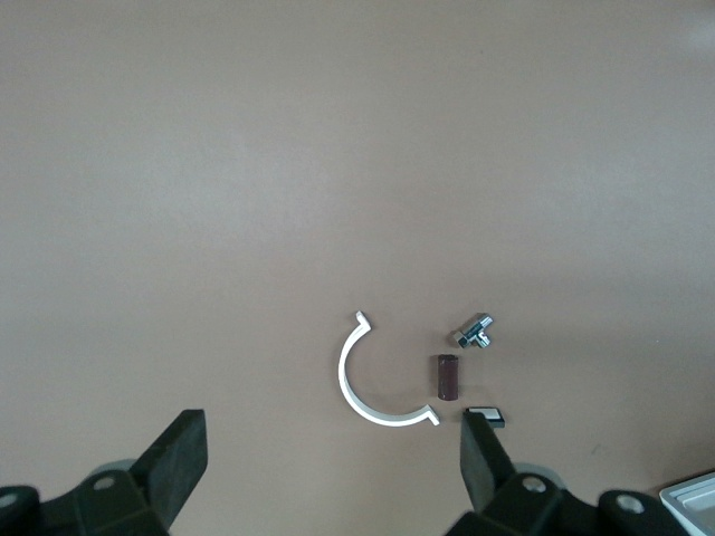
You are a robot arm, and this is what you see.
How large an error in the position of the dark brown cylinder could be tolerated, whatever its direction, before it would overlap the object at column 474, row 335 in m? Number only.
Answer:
0.017
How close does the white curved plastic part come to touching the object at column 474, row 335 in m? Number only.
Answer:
0.094
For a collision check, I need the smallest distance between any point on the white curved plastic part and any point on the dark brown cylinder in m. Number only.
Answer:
0.021
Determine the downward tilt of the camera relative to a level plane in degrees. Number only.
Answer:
84
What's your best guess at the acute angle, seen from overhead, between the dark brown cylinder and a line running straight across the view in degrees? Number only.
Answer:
90
